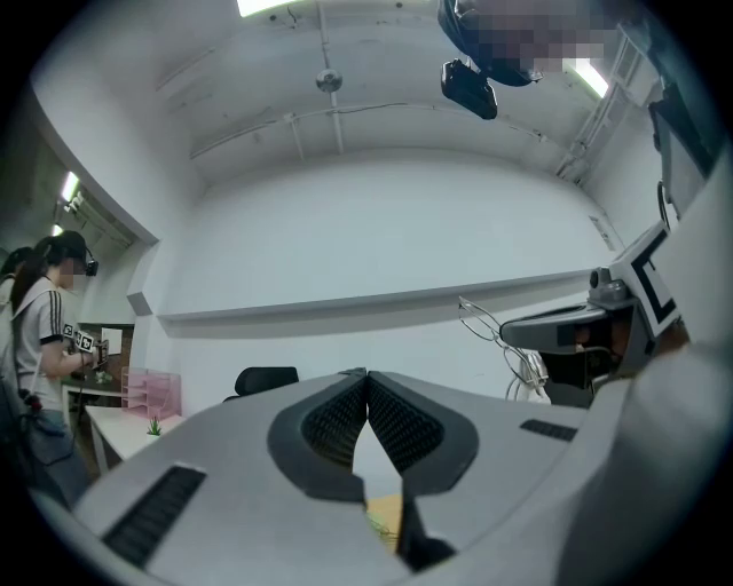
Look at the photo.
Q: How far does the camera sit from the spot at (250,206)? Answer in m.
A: About 1.175 metres from the camera.
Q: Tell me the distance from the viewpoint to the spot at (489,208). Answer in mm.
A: 1080 millimetres from the camera.
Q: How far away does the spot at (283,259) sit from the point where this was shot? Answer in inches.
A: Its depth is about 37.1 inches.
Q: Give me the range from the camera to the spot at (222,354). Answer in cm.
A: Depth: 87.1 centimetres.
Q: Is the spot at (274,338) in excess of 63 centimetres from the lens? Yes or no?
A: yes
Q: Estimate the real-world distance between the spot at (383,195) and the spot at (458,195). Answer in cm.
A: roughly 59.0 centimetres
